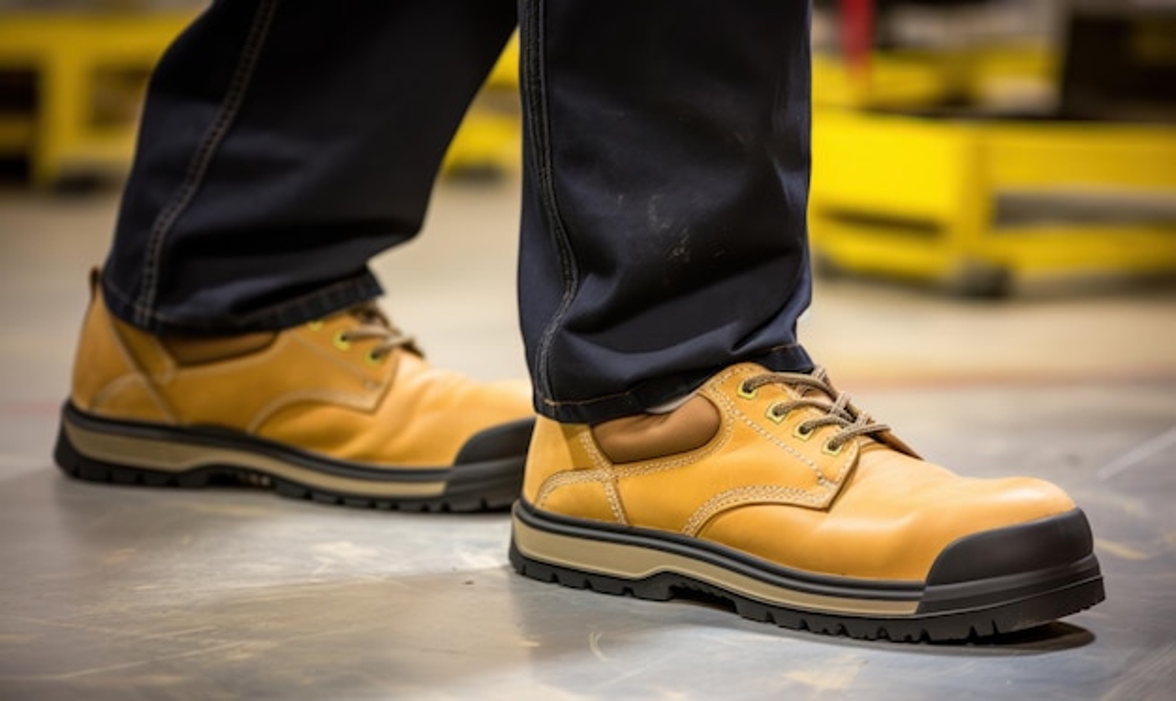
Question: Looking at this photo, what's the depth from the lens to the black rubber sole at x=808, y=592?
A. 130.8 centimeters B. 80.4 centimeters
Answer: A

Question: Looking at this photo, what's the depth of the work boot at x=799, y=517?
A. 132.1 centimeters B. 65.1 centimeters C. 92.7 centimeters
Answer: A

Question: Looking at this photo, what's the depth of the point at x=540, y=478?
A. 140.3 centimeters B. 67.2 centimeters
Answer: A

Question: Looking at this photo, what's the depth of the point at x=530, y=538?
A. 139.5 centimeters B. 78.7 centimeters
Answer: A

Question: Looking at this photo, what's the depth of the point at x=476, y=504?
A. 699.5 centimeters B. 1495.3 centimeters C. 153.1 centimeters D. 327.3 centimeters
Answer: C

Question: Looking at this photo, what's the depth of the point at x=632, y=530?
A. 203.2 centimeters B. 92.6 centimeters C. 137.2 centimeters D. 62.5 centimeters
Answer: C

